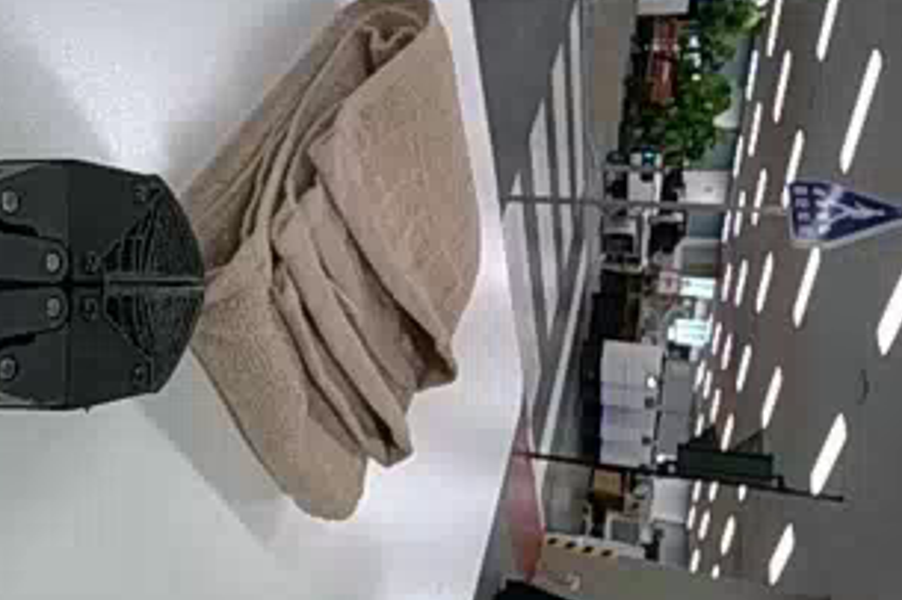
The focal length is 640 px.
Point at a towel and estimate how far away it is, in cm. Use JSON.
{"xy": [332, 202], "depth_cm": 28.6}
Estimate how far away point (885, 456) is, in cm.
437.9
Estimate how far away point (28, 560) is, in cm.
24.3
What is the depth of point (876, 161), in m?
5.043
